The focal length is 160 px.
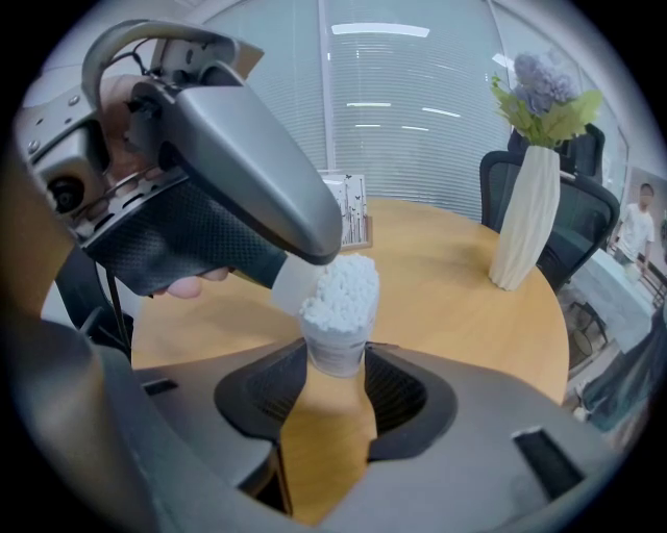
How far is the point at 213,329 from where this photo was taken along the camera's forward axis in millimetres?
152

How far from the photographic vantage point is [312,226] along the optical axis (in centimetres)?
6.1

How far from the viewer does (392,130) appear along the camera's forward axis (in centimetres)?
64.4

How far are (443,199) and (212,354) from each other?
1114mm

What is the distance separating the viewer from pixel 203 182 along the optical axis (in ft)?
0.154

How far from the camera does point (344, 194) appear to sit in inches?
10.61

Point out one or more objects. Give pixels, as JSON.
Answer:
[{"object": "small clear cotton swab container", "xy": [339, 311]}]

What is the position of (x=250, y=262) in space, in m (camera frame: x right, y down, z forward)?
(-0.060, -0.001, 0.108)

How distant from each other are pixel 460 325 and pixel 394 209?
1.695 ft

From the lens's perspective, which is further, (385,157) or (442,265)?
(385,157)

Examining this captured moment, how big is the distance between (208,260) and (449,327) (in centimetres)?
23.2

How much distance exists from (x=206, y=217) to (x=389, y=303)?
0.201 meters

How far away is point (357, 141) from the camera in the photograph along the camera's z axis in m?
0.705

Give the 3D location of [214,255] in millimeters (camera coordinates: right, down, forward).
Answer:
(-84, -6, 96)

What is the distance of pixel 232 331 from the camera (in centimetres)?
15.2

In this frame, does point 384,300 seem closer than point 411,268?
Yes

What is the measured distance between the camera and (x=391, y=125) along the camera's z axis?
2.071 ft

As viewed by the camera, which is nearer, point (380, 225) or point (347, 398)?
point (347, 398)
